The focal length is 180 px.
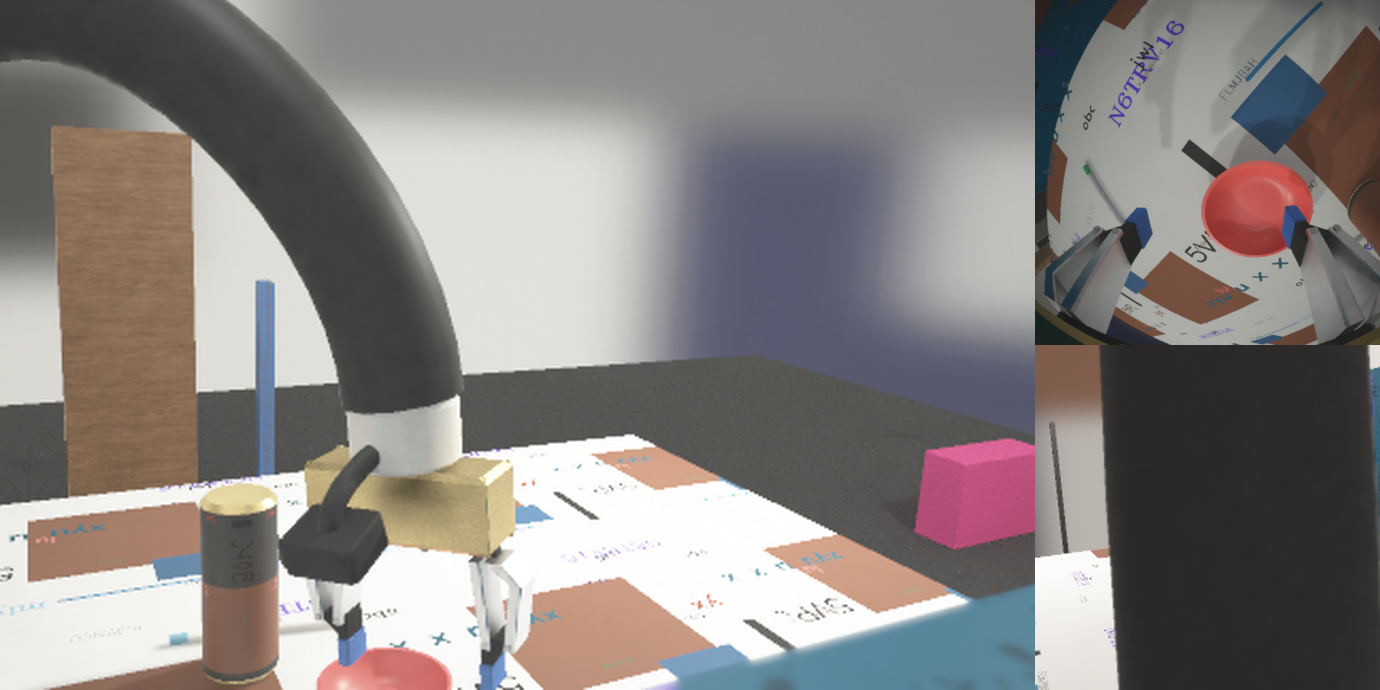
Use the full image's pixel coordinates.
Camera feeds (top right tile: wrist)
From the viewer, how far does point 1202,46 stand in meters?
0.12

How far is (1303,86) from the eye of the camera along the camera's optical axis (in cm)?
11.5

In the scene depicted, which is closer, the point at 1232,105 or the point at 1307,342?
the point at 1232,105

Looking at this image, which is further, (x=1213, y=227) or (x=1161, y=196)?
(x=1161, y=196)

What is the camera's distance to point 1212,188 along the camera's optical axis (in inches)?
5.15

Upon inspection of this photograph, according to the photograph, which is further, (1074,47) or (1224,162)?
(1074,47)

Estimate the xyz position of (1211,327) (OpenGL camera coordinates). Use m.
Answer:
(-0.002, -0.308, -0.256)

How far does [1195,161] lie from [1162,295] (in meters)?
0.24

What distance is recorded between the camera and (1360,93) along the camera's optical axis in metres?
0.10

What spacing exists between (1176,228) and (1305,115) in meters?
0.16

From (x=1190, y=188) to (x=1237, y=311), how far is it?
0.735 ft

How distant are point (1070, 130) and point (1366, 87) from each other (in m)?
0.32

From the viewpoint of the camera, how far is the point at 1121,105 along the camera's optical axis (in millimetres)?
149

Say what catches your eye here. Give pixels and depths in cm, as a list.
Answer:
- bowl [1253,207]: 15.1 cm
- pencil [1102,195]: 18.2 cm

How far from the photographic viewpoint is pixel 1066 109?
16.4 cm

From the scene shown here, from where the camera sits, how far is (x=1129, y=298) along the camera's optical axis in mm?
271

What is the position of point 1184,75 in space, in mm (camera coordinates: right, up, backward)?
(-21, 80, -131)

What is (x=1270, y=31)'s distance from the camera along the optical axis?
0.10 meters
